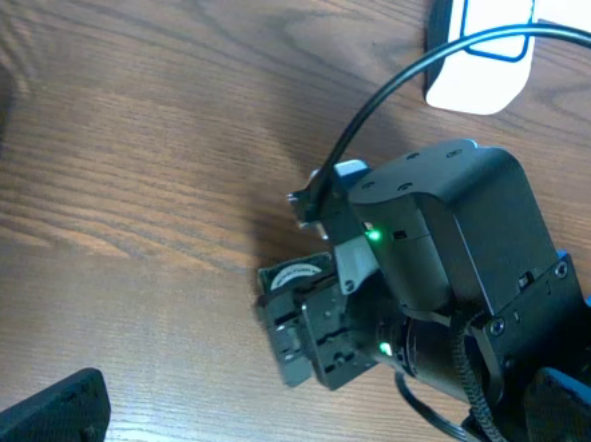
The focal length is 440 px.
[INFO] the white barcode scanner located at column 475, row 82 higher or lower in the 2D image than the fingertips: higher
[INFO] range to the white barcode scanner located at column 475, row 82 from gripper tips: 40 cm
